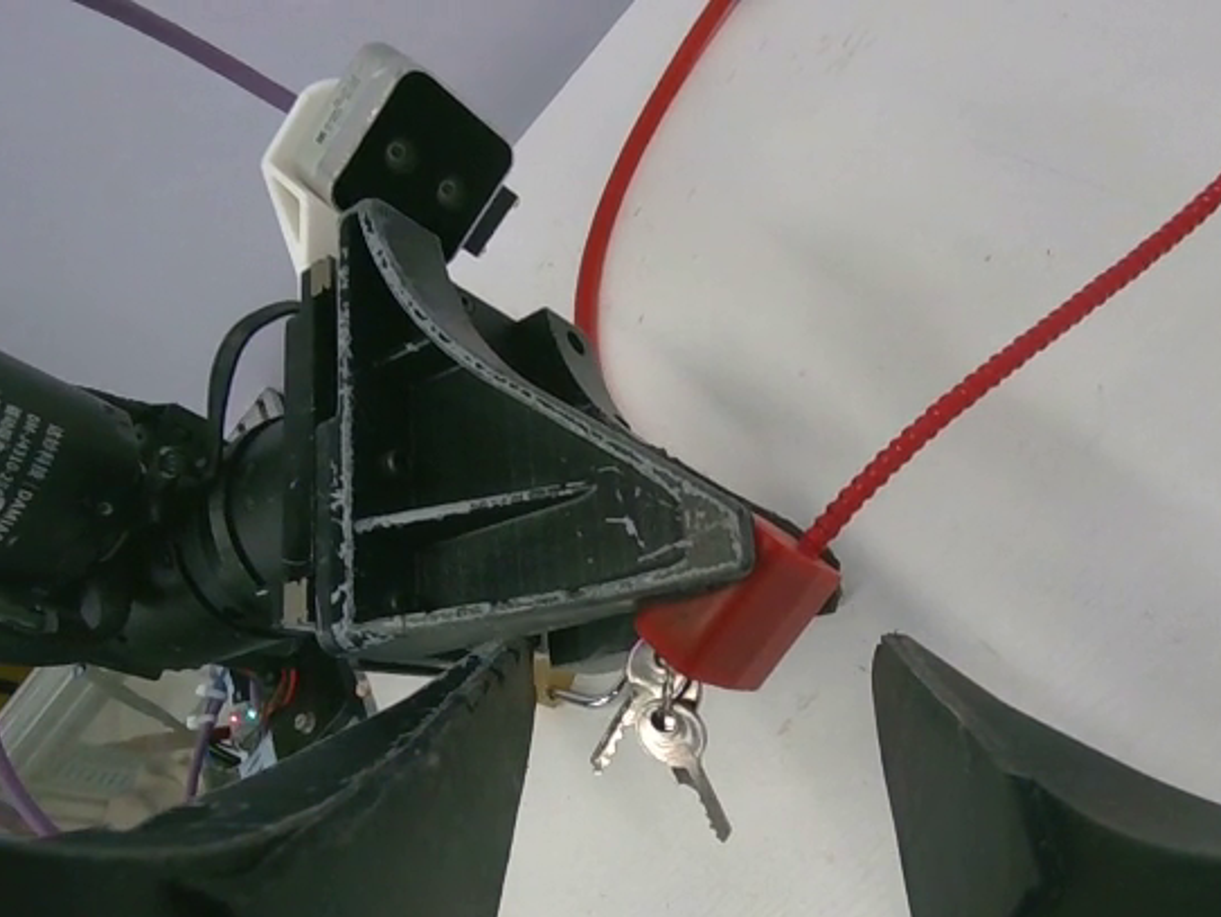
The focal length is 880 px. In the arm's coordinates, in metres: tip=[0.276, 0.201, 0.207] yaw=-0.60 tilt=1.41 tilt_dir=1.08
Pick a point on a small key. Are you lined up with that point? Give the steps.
Small key: at (672, 733)
Spot straight below the gripper: (1030, 831)
Gap right in the image ≈ -0.021 m
Gap up in the image ≈ -0.006 m, ignoring height (the point only appears above the landing spot because of the viewpoint)
Image right, in the arm's axes = (cos(yaw), sin(yaw)) = (cos(-0.60), sin(-0.60)) = (0.825, -0.565)
Image up, in the arm's axes = (-sin(yaw), cos(yaw)) = (0.565, 0.825)
Move = gap right × image right + gap up × image up = -0.021 × (0.825, -0.565) + (-0.006) × (0.565, 0.825) = (-0.021, 0.007) m
Target = tip + move = (0.276, 0.201) + (-0.021, 0.007) = (0.255, 0.208) m
Distance to move = √((-0.021)² + 0.007²) = 0.022 m
Lined up (within 0.02 m)? 0.022 ≥ 0.02, so no
